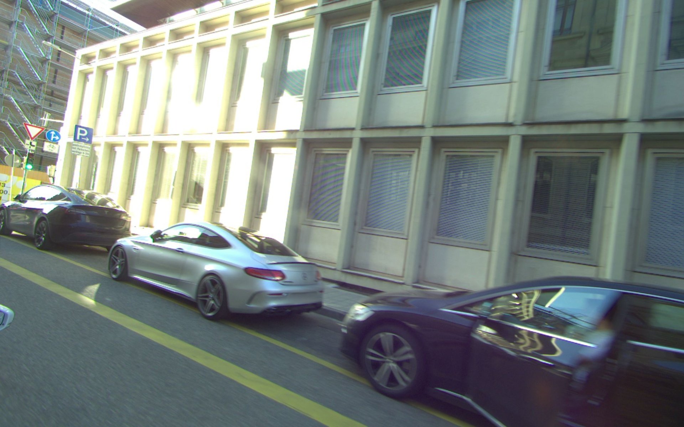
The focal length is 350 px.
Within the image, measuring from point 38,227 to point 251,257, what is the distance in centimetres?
738

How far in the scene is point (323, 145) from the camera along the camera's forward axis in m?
10.4

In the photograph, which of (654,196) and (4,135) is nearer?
(654,196)

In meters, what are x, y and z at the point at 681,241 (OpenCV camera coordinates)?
(6.04, 0.32, 6.28)

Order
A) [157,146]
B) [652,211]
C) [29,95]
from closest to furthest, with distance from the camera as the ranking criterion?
[652,211], [157,146], [29,95]

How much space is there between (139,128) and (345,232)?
464 inches

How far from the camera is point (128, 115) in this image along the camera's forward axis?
15.5m

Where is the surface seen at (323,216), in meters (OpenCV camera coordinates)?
(-0.59, -0.18, 10.20)

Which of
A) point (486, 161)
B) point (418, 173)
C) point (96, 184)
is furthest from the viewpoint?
point (96, 184)

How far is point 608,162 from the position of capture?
6907 mm

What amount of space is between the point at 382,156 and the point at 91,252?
863cm

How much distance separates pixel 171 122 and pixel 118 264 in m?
9.47

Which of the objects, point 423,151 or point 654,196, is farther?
point 423,151

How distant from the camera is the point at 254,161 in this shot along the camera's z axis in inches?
451

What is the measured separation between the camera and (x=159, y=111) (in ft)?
47.7

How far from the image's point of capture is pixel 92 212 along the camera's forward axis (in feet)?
28.9

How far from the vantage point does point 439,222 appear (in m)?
8.49

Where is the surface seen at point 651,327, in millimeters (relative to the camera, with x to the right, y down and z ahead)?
(2345, 768, 2676)

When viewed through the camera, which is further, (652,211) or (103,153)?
(103,153)

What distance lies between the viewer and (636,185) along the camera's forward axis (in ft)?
21.8

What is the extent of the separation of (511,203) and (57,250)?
11.5 meters

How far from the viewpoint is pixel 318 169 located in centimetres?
1057

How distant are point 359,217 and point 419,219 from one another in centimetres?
182
